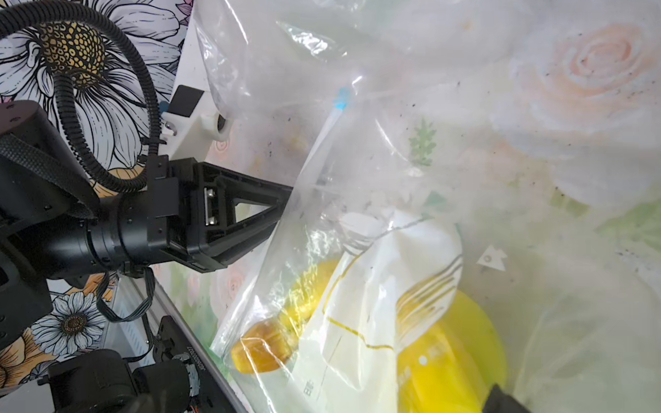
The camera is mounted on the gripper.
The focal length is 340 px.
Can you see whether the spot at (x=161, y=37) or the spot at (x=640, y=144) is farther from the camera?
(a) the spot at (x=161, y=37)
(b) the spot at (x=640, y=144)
a
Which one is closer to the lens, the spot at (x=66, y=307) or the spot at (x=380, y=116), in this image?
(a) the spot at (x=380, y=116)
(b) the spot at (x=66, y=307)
a
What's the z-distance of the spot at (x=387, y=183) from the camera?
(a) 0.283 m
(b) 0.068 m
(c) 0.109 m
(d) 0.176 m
a
